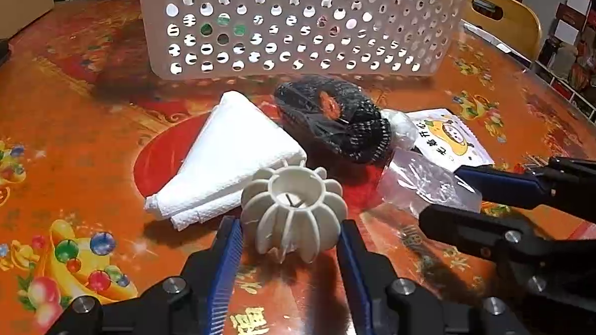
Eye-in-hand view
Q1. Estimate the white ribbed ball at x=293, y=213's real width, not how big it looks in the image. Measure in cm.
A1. About 4.0 centimeters across.

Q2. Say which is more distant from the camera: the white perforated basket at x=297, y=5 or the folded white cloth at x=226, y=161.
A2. Farther: the white perforated basket

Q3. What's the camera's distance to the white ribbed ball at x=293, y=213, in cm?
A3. 10.5 centimeters.

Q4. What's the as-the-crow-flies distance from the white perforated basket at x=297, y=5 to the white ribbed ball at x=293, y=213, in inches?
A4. About 5.9 inches apart.

